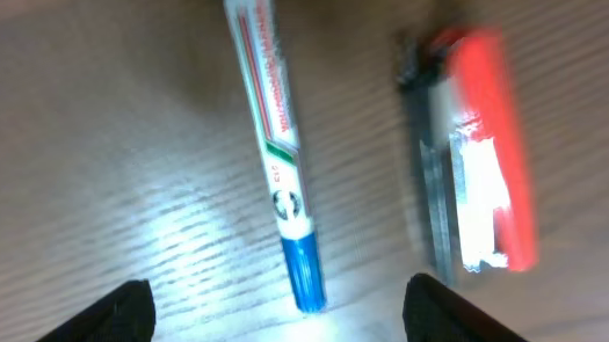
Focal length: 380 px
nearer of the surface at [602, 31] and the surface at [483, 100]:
The surface at [483, 100].
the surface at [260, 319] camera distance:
18.1 cm.
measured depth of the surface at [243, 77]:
14.2 cm.
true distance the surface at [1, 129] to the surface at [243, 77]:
9.5 cm.
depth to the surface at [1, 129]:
13.5 cm.
